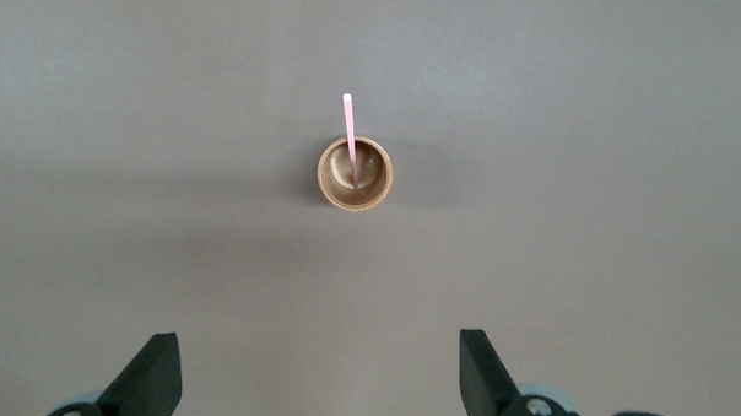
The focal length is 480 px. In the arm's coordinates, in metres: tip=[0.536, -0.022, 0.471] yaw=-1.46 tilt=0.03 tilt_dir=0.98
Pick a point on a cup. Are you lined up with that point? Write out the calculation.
Cup: at (366, 195)
Spot straight below the gripper: (348, 180)
Offset right in the image ≈ 0.021 m
Offset up in the image ≈ -0.011 m
Image right, in the arm's axes = (cos(yaw), sin(yaw)) = (cos(-1.46), sin(-1.46)) = (0.111, -0.994)
Image up, in the arm's axes = (-sin(yaw), cos(yaw)) = (0.994, 0.111)
Move = offset right × image right + offset up × image up = 0.021 × (0.111, -0.994) + (-0.011) × (0.994, 0.111) = (-0.009, -0.022) m
Target = tip + move = (0.536, -0.022) + (-0.009, -0.022) = (0.527, -0.044) m
Distance to move = √((-0.009)² + (-0.022)²) = 0.024 m
Lined up (within 0.02 m)? 0.024 ≥ 0.02, so no
